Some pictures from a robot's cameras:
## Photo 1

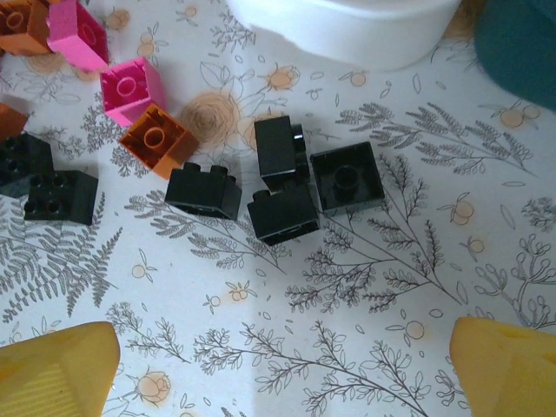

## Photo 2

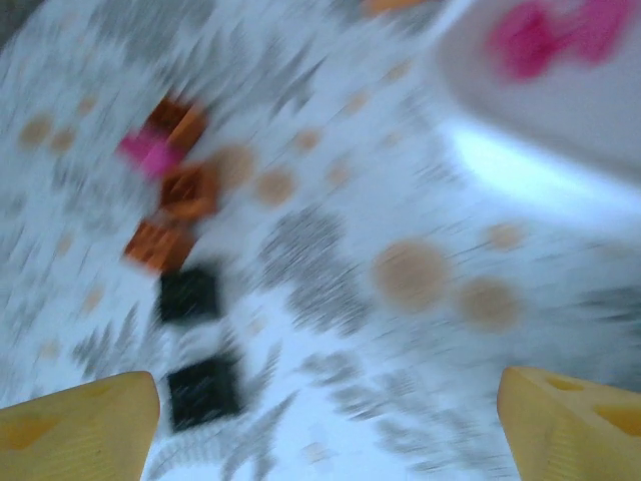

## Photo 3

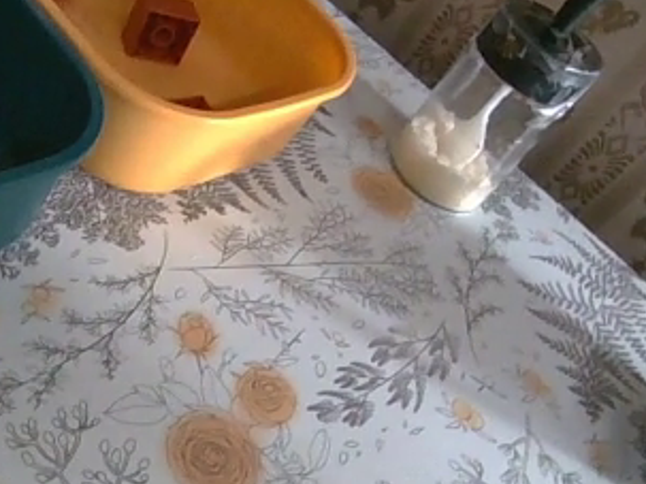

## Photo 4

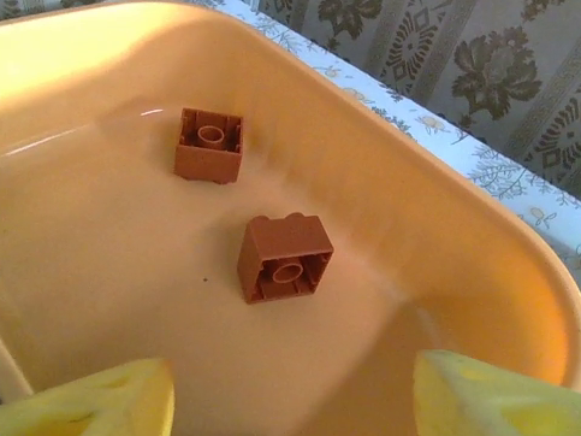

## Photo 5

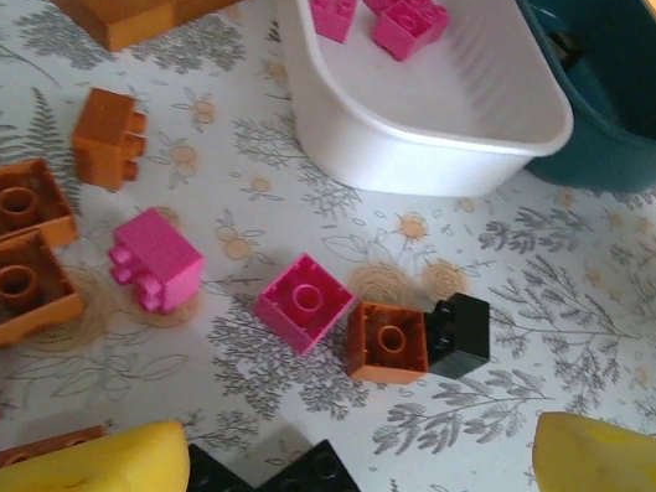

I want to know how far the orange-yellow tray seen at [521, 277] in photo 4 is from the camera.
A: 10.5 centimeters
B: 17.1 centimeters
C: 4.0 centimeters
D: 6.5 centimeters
B
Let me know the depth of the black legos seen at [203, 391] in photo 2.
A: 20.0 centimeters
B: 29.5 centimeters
A
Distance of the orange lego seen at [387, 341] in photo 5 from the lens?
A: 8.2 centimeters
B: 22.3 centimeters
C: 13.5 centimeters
B
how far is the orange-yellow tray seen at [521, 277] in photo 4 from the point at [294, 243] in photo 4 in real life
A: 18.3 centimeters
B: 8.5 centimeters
B
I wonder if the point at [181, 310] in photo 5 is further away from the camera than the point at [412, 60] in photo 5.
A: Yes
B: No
B
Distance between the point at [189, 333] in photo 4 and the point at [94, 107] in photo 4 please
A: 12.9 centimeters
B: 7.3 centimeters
A
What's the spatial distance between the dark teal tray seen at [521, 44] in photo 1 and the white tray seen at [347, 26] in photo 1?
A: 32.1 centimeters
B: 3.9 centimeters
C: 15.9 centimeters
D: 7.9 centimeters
D
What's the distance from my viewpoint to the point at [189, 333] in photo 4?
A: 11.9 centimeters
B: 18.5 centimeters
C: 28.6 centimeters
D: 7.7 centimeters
B
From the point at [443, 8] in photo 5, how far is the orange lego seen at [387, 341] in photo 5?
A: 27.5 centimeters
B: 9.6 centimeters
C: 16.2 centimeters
A
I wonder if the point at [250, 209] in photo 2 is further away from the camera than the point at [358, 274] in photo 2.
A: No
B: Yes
B
